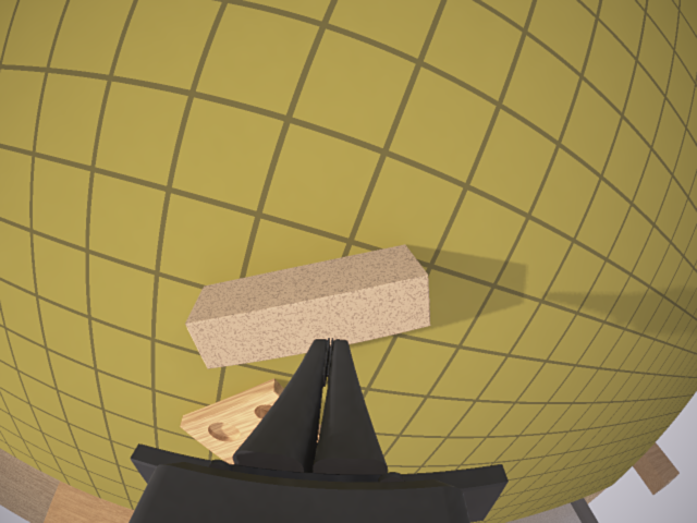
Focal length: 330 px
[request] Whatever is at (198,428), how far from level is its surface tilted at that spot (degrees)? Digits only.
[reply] 0
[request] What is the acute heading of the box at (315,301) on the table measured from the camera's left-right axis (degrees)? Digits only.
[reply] 9
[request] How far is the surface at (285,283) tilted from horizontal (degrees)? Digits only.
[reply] 90
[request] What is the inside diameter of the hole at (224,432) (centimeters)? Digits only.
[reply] 3
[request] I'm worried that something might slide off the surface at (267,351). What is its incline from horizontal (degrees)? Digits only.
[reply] 0
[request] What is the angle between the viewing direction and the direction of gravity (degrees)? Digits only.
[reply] 25
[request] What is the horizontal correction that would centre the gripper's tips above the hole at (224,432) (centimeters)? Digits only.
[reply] 16
